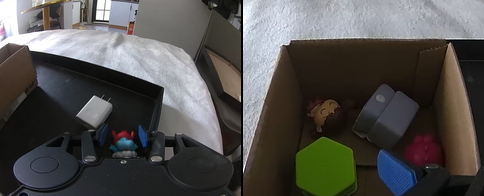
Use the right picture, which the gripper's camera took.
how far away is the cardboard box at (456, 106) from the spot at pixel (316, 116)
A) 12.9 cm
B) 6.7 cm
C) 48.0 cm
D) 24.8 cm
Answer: A) 12.9 cm
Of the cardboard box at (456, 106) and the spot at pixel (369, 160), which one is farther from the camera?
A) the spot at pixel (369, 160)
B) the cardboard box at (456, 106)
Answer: A) the spot at pixel (369, 160)
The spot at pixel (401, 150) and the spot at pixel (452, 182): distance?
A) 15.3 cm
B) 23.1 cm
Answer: A) 15.3 cm
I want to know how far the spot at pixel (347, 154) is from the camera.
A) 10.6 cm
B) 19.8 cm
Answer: B) 19.8 cm
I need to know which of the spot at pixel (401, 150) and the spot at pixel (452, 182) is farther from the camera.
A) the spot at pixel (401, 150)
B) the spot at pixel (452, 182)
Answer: A) the spot at pixel (401, 150)
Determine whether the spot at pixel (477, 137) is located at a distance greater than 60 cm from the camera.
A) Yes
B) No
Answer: B) No
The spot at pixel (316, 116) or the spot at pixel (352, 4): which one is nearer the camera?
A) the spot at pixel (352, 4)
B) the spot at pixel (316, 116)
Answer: B) the spot at pixel (316, 116)
